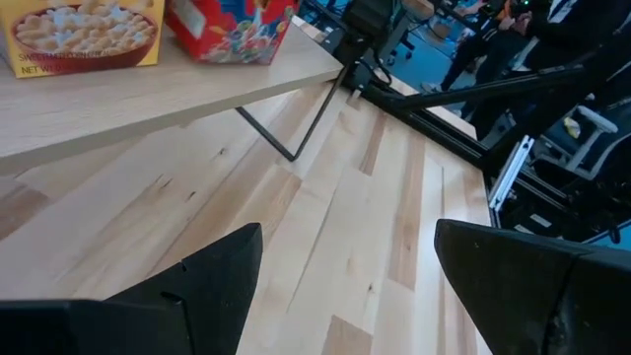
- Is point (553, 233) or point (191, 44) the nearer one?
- Point (191, 44)
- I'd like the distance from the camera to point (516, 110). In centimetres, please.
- 61.8 centimeters
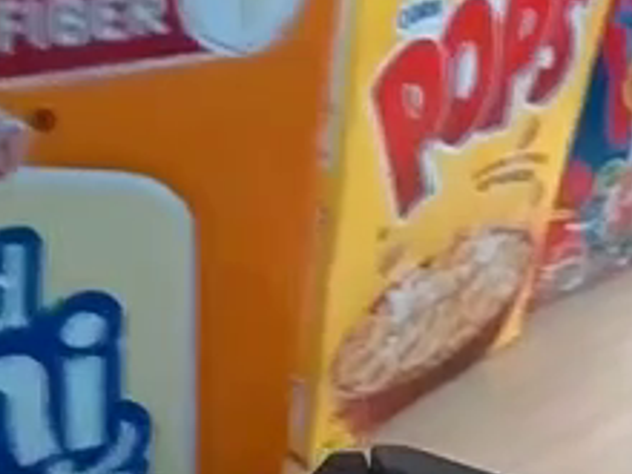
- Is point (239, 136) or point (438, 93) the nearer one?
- Point (239, 136)
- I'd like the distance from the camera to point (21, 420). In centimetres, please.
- 8.7 centimeters
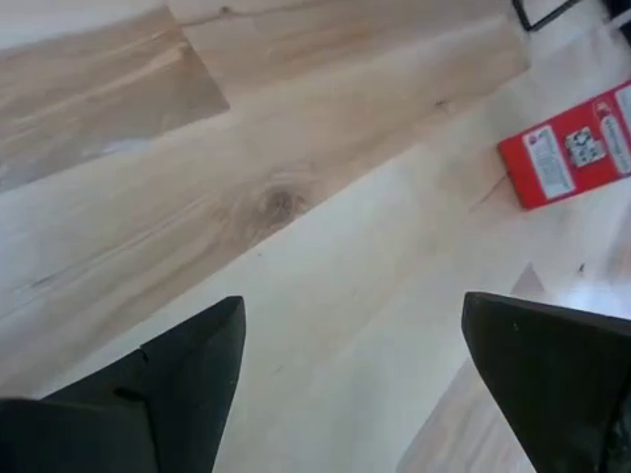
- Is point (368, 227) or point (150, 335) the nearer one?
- Point (150, 335)
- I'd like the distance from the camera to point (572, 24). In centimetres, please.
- 39.9 centimeters
